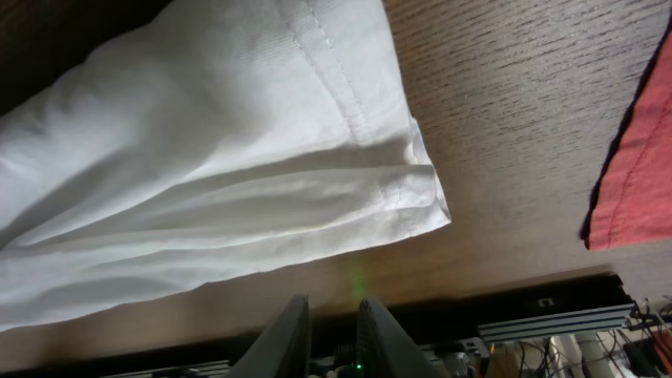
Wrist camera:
The answer for where the red garment at (631, 218) is vertically in the image relative to the white cloth at (215, 161) is down.
For the red garment at (631, 218) to get to the white cloth at (215, 161), it must be dragged across the image to the left.
